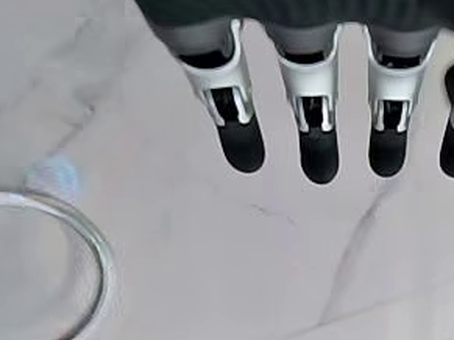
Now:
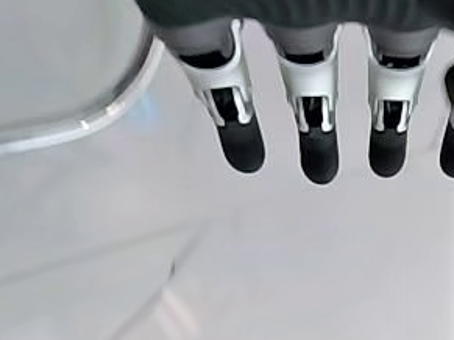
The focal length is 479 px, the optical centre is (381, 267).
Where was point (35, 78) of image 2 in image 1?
[16, 309]
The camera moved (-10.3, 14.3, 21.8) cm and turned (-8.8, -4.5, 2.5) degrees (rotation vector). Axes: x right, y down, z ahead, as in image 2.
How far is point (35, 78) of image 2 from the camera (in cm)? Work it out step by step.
Match in image 1: (16, 309)
Lens distortion: small
With the camera's turn undone = (16, 309) rotated by (8.8, 4.5, -2.5) degrees = (74, 249)
Disparity in y = 249 - 78 = 171 px
Pixels from centre = 249 - 267 = -18 px
Depth = (focal length × move down - pixels from centre × move ahead) / disparity = (479 × 14.3 - (-18) × 21.8) / 171 = (6849.7 - (-392.4)) / 171 = 7242.1 / 171 = 42.4 cm
